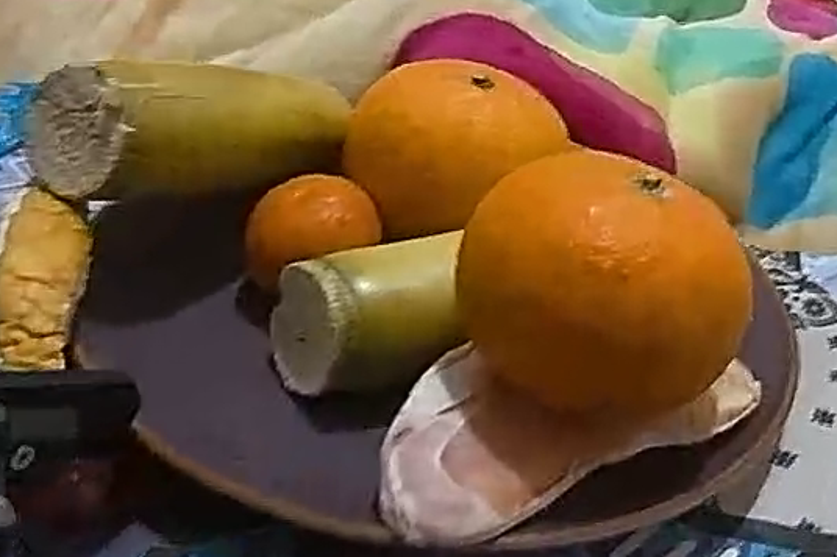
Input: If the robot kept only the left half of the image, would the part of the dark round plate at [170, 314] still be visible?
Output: yes
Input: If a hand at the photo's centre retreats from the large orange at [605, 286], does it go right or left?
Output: left
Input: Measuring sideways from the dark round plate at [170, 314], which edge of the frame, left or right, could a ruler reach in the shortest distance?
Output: left
